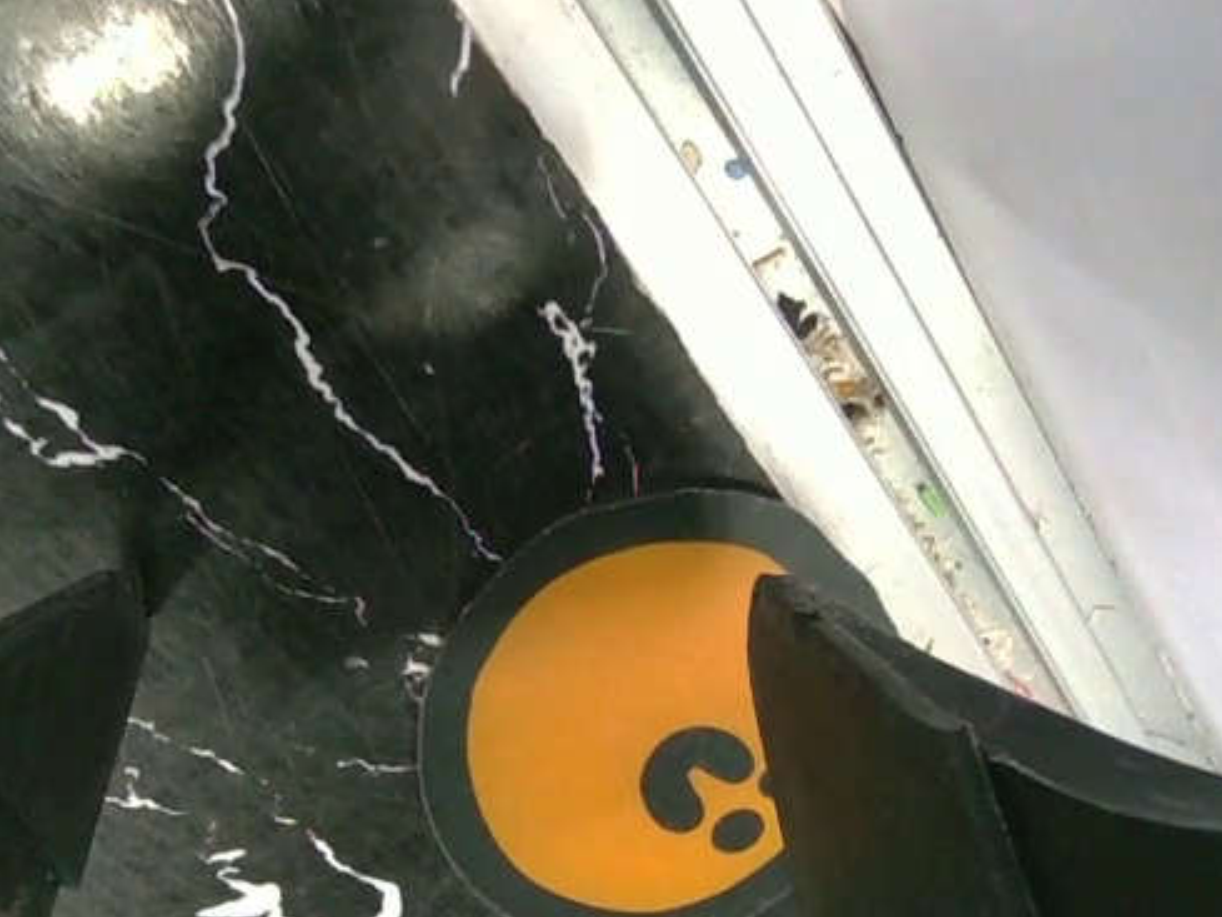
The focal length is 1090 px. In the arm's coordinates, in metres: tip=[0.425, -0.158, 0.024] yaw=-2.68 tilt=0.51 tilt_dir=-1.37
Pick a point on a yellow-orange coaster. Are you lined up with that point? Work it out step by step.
Yellow-orange coaster: pixel (593, 780)
Spot straight below the gripper: (430, 560)
Error right in the picture ≈ 0.026 m
Error up in the picture ≈ -0.043 m
Picture right, in the arm's axes = (cos(yaw), sin(yaw)) = (cos(-2.68), sin(-2.68)) = (-0.895, -0.445)
Picture up, in the arm's axes = (-sin(yaw), cos(yaw)) = (0.445, -0.895)
Move = error right × picture right + error up × picture up = 0.026 × (-0.895, -0.445) + (-0.043) × (0.445, -0.895) = (-0.042, 0.027) m
Target = tip + move = (0.425, -0.158) + (-0.042, 0.027) = (0.383, -0.131) m
Distance to move = √((-0.042)² + 0.027²) = 0.050 m
Lined up (within 0.02 m)? 0.050 ≥ 0.02, so no
